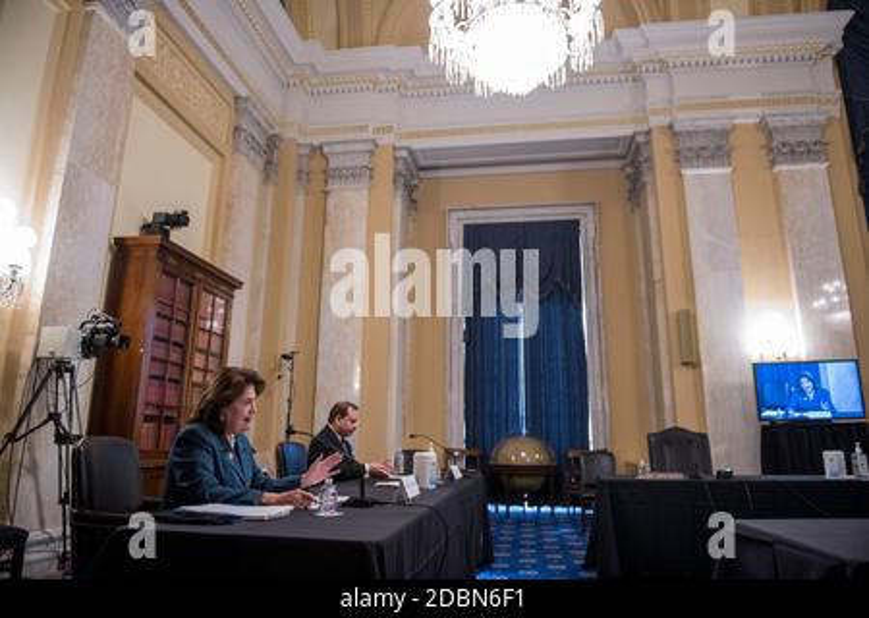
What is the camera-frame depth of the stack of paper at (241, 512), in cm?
185.4
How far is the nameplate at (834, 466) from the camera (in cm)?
388.9
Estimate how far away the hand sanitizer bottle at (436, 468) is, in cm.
322.9
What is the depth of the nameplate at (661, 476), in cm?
398.2
